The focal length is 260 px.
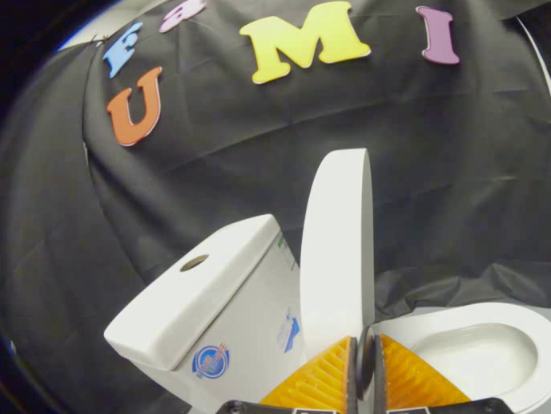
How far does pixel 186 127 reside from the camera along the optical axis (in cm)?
81.9

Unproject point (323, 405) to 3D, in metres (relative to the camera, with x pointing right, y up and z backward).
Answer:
(0.009, -0.084, -0.068)

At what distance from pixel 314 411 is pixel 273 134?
2.462 feet

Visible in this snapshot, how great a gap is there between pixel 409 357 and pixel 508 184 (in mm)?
753

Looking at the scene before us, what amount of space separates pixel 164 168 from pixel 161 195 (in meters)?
0.110

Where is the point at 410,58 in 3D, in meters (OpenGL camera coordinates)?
(0.322, 0.512, -0.550)

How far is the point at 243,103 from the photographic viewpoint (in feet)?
2.436

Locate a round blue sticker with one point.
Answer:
[211,363]

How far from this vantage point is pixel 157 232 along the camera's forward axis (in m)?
0.952

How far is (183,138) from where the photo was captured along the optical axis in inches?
32.72

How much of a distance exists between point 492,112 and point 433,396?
0.794 metres

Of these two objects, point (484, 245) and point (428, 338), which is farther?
point (484, 245)

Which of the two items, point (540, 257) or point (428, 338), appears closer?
point (428, 338)

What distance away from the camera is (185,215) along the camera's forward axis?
2.939 feet

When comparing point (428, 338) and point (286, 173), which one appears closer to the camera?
point (428, 338)

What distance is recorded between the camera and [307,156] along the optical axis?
722 millimetres

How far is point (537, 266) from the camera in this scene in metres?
0.472

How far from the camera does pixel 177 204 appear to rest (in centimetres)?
89.9
